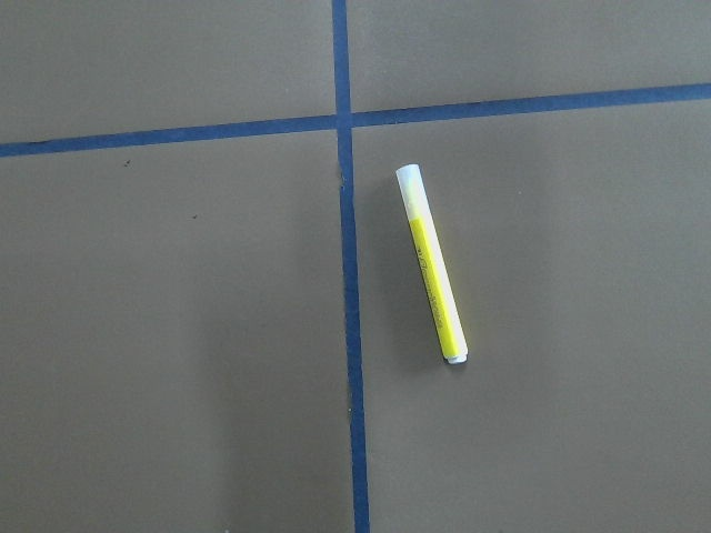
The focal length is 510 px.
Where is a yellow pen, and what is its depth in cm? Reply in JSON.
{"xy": [438, 288], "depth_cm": 33.4}
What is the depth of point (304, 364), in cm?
35.2
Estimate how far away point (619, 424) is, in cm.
32.9
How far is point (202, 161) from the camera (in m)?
0.367
